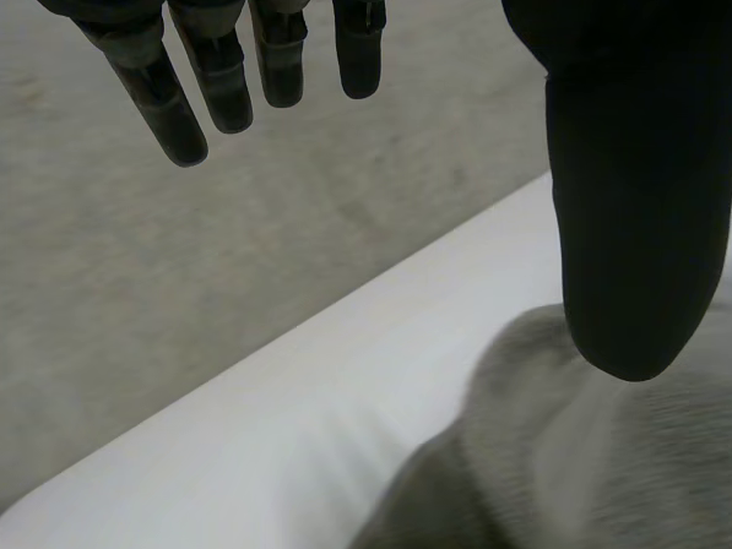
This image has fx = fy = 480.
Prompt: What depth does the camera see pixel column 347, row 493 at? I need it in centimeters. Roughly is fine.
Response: Roughly 35 cm.

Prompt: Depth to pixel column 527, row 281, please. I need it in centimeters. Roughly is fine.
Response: Roughly 51 cm.

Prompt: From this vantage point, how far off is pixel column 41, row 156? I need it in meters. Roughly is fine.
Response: Roughly 0.56 m.

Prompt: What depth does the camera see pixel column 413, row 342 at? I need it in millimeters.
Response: Roughly 502 mm.

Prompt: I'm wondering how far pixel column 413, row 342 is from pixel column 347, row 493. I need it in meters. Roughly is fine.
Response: Roughly 0.19 m.

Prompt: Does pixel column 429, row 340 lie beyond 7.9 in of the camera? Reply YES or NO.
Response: YES.

